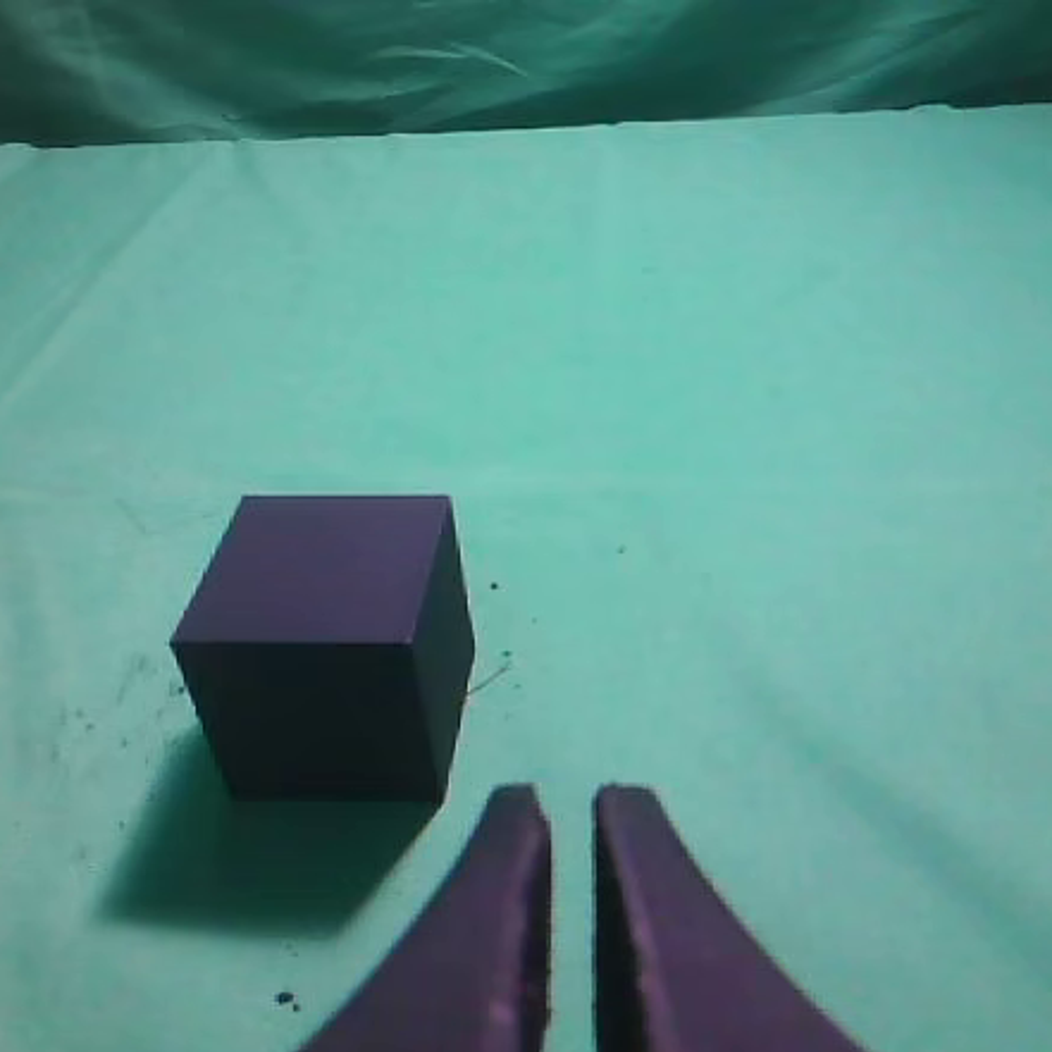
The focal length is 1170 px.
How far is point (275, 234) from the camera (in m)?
0.588
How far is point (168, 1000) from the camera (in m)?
0.252
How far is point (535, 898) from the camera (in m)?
0.098
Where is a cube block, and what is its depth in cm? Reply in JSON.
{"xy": [325, 642], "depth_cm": 25.8}
